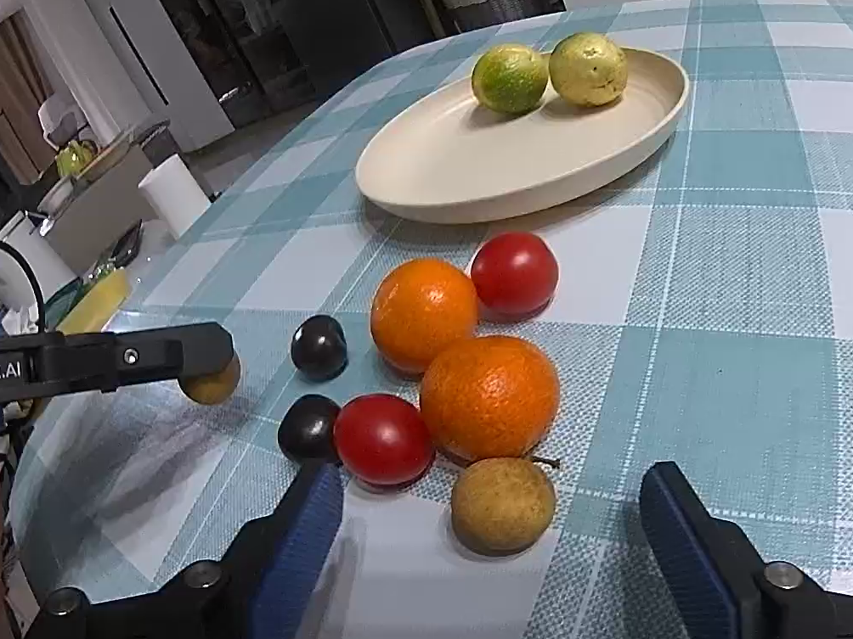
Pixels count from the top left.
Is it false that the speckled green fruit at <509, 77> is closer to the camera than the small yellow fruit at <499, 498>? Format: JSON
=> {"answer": "yes"}
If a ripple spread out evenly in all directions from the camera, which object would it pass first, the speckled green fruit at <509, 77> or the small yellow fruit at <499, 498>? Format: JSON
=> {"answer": "the small yellow fruit"}
